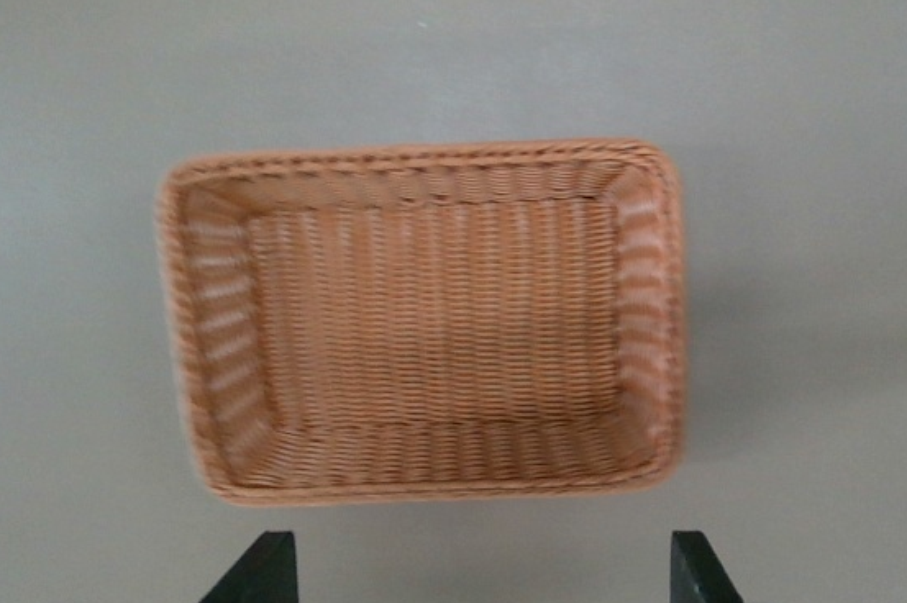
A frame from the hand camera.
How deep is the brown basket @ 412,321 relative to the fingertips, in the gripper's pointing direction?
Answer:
32 cm.
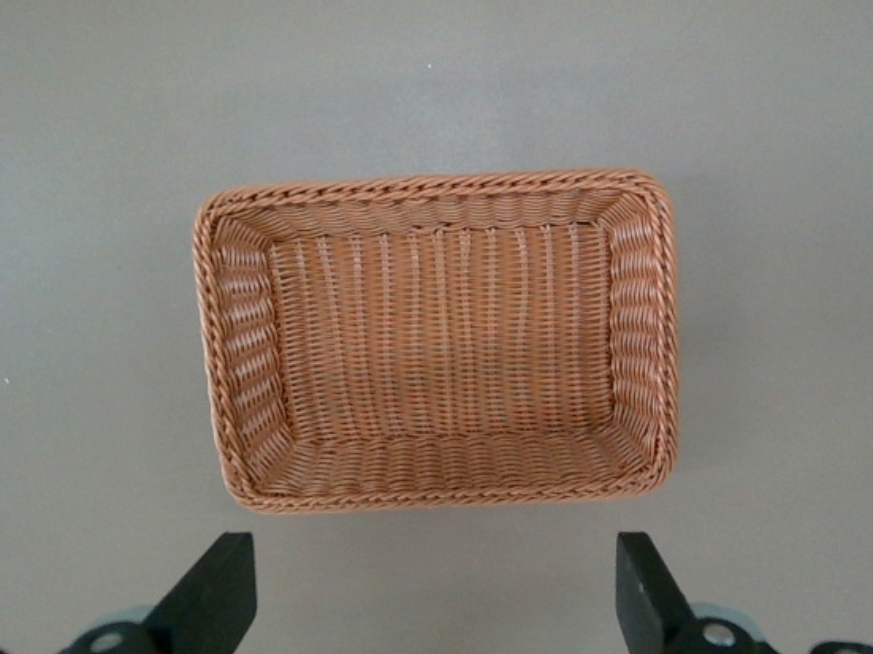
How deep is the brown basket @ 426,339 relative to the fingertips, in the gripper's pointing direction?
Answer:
34 cm.
